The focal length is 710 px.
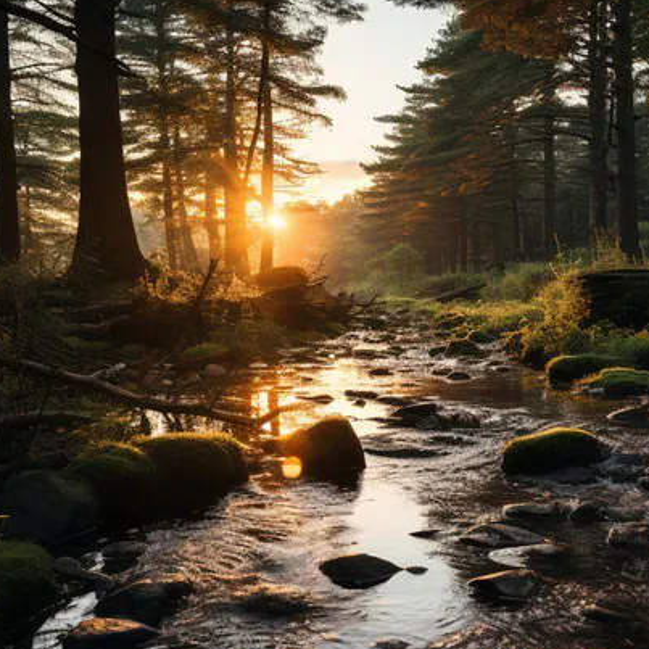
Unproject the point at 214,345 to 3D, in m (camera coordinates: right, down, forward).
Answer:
(-1.74, 0.35, 11.48)

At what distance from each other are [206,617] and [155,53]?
32.1m

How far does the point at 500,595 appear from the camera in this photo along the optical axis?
336 cm

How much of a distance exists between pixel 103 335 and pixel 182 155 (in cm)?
1806

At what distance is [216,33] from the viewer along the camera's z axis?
27.1m

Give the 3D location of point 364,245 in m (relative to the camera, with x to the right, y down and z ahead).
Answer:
(4.19, -7.98, 74.32)

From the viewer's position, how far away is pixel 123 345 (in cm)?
1009

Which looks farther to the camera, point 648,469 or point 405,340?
point 405,340

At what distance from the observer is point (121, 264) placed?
38.3 feet

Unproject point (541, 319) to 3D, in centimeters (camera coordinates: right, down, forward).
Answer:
(463, -9, 1510)

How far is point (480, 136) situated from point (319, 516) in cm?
2875

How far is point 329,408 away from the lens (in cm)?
845

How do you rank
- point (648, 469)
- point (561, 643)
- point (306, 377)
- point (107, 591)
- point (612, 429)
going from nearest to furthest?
point (561, 643), point (107, 591), point (648, 469), point (612, 429), point (306, 377)

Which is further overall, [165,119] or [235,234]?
[235,234]

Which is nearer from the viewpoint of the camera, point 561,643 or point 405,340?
point 561,643

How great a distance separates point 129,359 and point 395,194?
43363mm

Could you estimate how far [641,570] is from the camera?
3.55 meters

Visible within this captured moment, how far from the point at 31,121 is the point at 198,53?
13.9m

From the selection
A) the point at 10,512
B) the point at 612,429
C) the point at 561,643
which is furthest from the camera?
the point at 612,429

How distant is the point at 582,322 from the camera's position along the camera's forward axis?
12.6m

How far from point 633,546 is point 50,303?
799 cm

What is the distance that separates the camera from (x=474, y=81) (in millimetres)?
34801

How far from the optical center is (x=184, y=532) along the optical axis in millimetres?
4419
